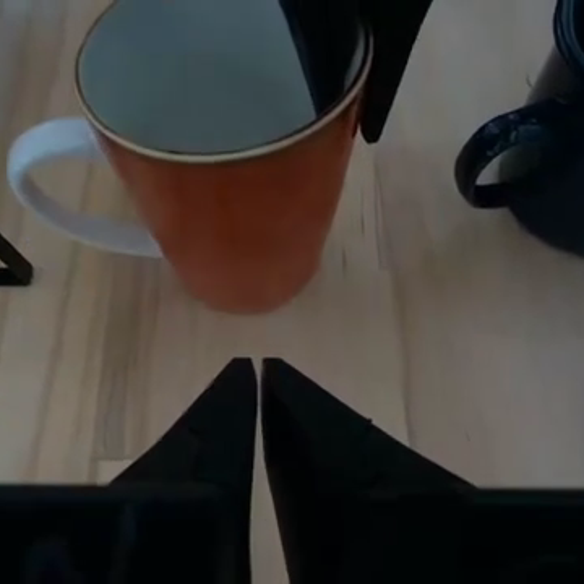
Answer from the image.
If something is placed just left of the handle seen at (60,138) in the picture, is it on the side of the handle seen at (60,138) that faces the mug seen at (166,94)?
no
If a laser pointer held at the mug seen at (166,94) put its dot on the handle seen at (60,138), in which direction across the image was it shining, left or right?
left
